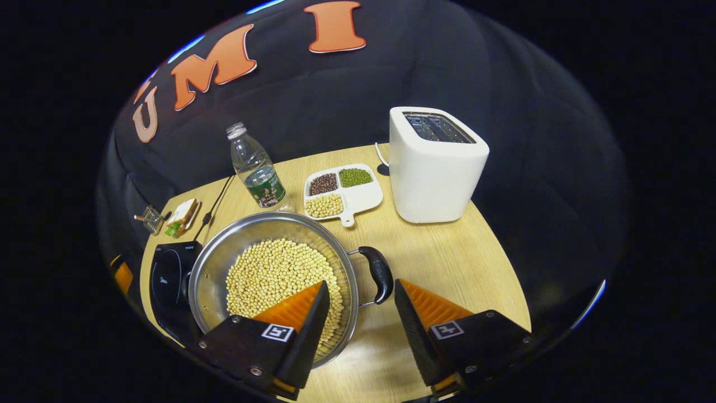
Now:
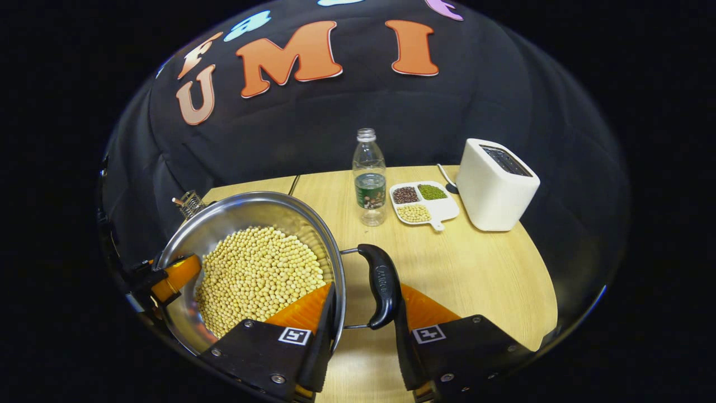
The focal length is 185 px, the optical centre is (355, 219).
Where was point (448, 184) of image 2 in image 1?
[381, 165]
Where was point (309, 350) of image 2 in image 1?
on the gripper
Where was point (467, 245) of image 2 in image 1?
[392, 240]
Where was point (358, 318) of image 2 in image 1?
hidden
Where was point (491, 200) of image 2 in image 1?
[410, 180]
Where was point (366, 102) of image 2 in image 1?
[285, 89]
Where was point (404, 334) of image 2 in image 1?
on the gripper
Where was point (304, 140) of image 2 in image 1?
hidden
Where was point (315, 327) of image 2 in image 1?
on the gripper
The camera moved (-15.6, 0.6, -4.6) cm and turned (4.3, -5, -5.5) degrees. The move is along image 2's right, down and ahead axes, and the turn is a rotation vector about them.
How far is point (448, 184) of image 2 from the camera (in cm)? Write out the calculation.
In image 1: (381, 165)
Lens distortion: too large to triangulate
Estimated depth ≈ 48.8 cm
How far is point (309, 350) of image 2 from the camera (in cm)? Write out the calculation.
In image 1: it moves with the camera, so can't triangulate
Estimated depth ≈ 5.8 cm
